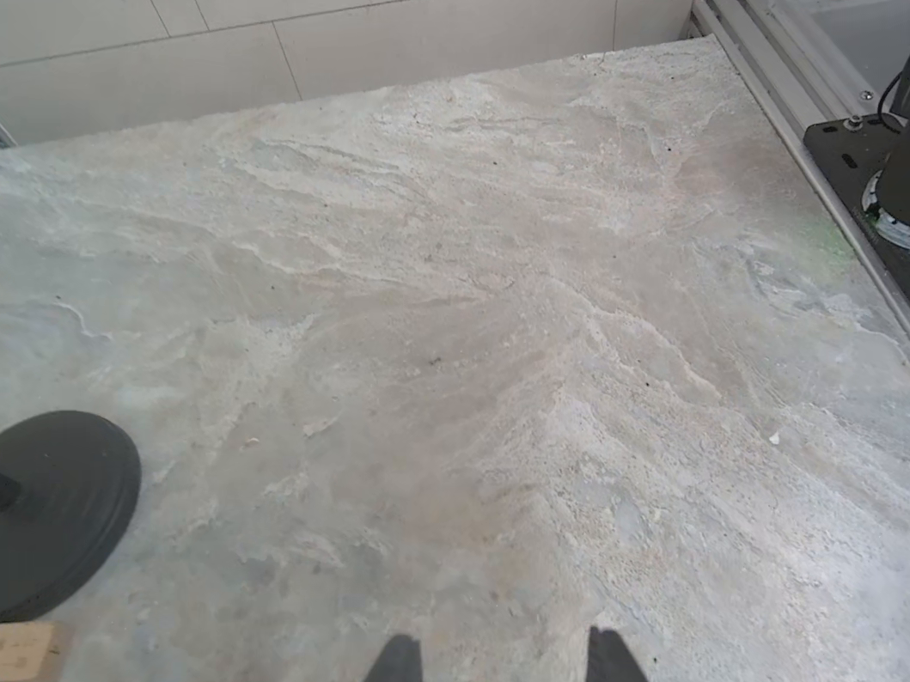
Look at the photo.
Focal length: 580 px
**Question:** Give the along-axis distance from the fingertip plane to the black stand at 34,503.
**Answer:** Looks like 6.9 inches.

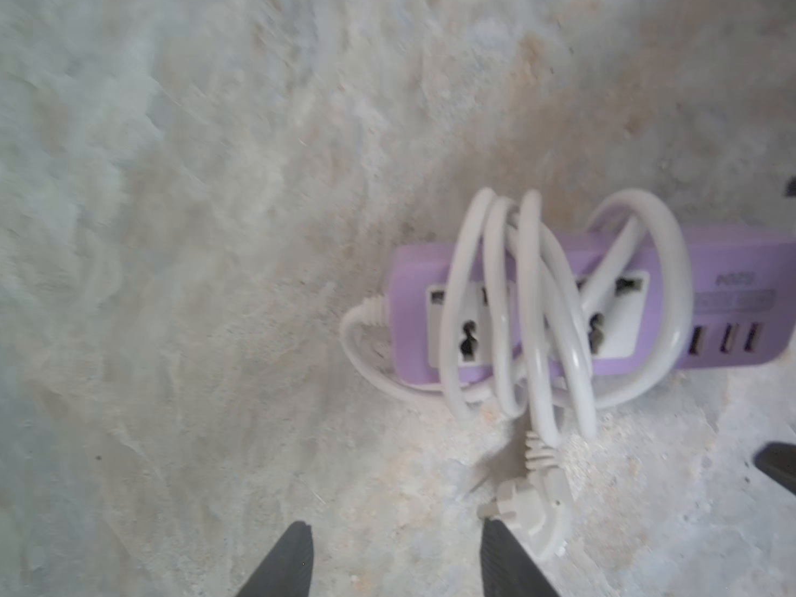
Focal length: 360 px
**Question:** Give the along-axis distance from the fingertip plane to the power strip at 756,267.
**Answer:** Looks like 2.3 inches.

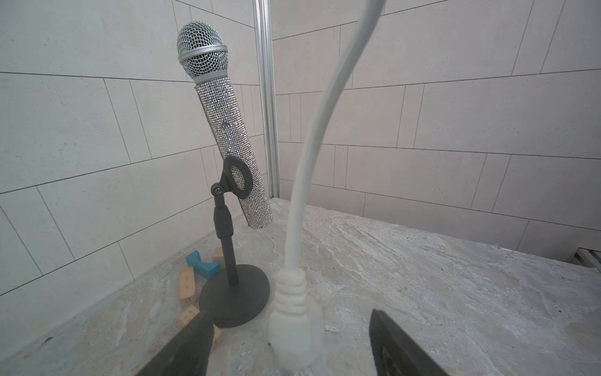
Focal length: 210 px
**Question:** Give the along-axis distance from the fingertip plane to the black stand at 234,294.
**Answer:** Looks like 6.6 inches.

